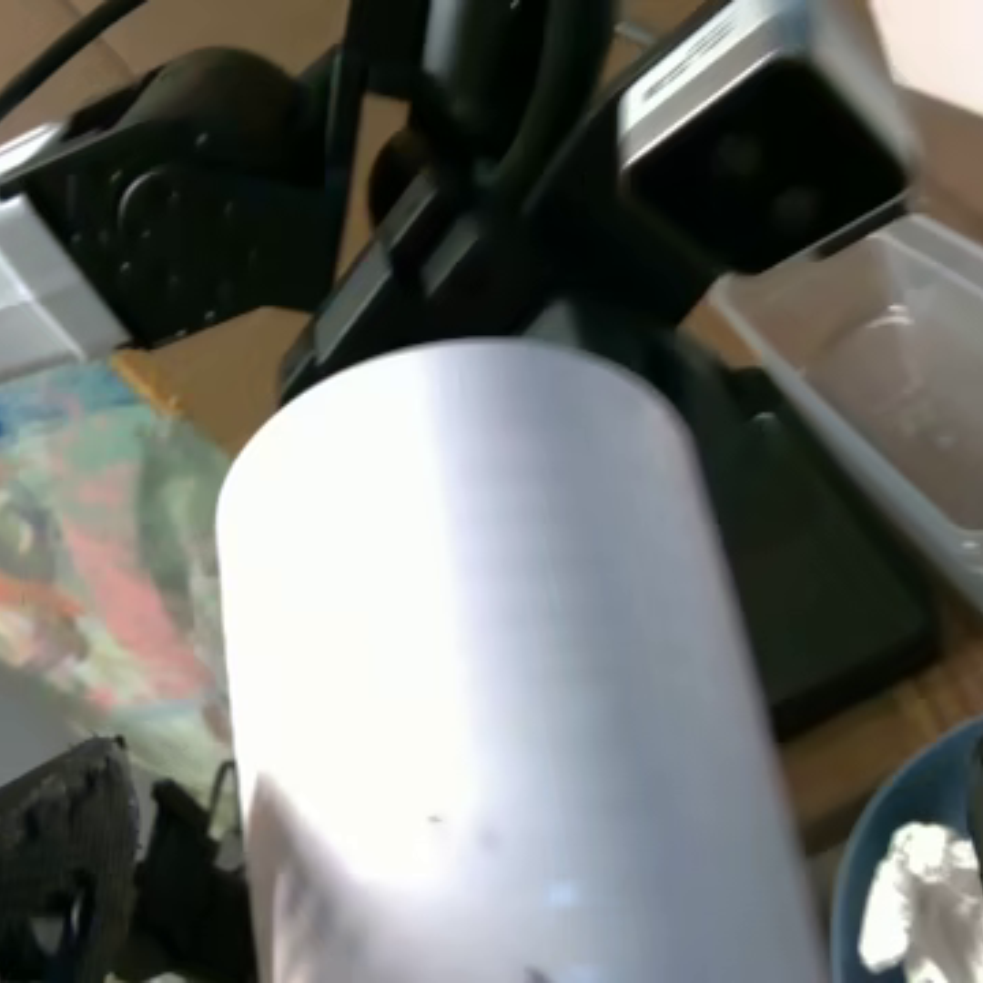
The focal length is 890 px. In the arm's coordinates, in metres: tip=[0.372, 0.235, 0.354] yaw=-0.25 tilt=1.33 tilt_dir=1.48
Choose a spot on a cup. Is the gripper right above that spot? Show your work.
Cup: pixel (487, 629)
Spot straight below the gripper: (532, 812)
Gap right in the image ≈ 0.006 m, after correcting for the viewing angle (in raw pixels, the point is left of the landing spot)
Gap up in the image ≈ 0.010 m
Image right, in the arm's axes = (cos(yaw), sin(yaw)) = (cos(-0.25), sin(-0.25)) = (0.969, -0.247)
Image up, in the arm's axes = (-sin(yaw), cos(yaw)) = (0.247, 0.969)
Move = gap right × image right + gap up × image up = 0.006 × (0.969, -0.247) + 0.010 × (0.247, 0.969) = (0.008, 0.008) m
Goal = tip + move = (0.372, 0.235) + (0.008, 0.008) = (0.380, 0.243) m
Length of the move = √(0.008² + 0.008²) = 0.011 m
Lined up (within 0.02 m)? 0.011 < 0.02, so yes
